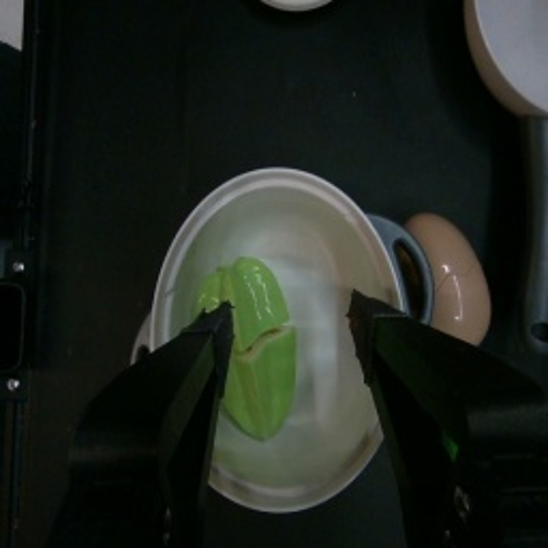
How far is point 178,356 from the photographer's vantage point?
97mm

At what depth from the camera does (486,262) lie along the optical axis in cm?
19.8

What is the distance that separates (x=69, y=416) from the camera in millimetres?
210

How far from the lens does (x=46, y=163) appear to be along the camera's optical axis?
0.219 m

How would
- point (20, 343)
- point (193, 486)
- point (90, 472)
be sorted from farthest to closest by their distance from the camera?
point (20, 343) > point (193, 486) > point (90, 472)

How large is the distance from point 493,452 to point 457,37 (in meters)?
0.207

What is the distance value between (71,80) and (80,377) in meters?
0.147

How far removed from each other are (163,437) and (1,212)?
0.216m

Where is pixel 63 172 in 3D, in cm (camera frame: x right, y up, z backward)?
(-14.0, 4.9, -21.9)

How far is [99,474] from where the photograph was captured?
7.0 centimetres

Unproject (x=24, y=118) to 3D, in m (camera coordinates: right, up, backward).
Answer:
(-0.167, 0.076, -0.221)

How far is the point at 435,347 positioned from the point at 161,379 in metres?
0.074

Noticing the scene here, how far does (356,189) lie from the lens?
0.205 metres

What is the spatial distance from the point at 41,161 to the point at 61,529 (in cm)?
21.2

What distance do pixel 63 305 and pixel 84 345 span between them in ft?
0.080

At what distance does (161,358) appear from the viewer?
9.6 cm

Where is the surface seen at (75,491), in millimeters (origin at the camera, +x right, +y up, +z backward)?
(-42, -35, -70)

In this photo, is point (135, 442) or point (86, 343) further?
point (86, 343)

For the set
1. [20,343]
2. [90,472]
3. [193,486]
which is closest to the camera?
[90,472]

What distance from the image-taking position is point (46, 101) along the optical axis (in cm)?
22.2

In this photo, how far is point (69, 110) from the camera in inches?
8.70

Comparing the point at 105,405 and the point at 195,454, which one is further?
the point at 195,454

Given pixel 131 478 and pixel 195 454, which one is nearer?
pixel 131 478
